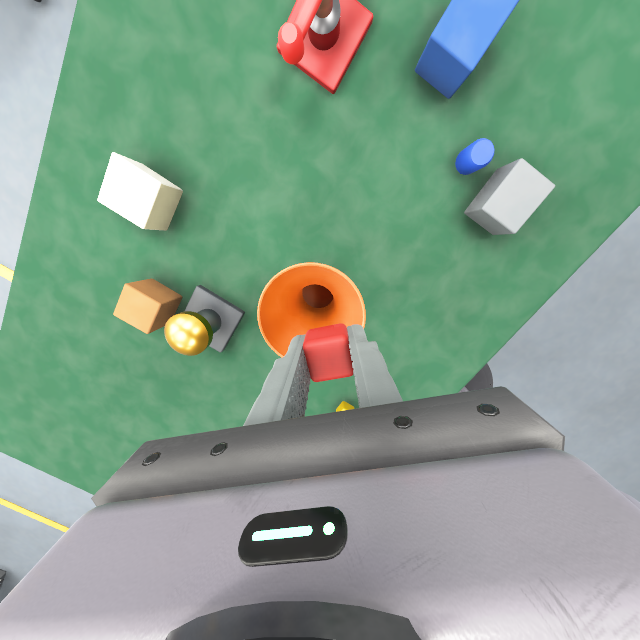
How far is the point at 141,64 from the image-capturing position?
33.7 cm

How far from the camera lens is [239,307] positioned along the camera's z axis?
434mm

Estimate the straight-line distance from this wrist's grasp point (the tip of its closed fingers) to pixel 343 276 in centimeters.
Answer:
9.9

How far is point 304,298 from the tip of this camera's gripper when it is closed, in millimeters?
243

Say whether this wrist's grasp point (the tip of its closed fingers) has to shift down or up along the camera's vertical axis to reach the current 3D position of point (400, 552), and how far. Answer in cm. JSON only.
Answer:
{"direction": "down", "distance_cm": 1.7}

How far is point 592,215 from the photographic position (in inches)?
14.38

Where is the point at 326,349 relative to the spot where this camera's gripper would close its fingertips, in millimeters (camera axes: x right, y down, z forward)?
(-3, 0, -29)

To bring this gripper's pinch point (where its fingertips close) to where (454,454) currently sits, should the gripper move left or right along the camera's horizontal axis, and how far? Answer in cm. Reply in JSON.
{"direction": "right", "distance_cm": 2.2}

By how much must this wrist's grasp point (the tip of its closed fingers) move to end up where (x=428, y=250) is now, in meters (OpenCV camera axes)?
(0.164, -0.128, 0.206)

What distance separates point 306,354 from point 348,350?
0.027m

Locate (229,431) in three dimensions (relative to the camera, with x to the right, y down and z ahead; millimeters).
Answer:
(-27, 34, 75)

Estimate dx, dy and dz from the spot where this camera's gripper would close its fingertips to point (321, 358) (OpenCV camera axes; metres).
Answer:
(-0.006, 0.006, -0.027)

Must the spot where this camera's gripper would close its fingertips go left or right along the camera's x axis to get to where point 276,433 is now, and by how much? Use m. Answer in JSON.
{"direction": "left", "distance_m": 0.019}

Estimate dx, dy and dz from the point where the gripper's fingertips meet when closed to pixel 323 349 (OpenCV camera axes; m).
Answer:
(-0.005, 0.000, -0.029)

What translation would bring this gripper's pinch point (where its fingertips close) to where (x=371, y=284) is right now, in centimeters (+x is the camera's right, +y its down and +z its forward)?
(7.8, -7.7, 22.6)

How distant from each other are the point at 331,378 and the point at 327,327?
0.116 feet

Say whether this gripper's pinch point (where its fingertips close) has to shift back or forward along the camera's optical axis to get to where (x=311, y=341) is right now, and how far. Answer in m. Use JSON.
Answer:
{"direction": "back", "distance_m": 0.028}

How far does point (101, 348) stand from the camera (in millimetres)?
472

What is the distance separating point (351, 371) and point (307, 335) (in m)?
0.038

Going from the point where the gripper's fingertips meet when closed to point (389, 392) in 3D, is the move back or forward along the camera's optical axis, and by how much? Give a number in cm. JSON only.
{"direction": "back", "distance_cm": 9.1}
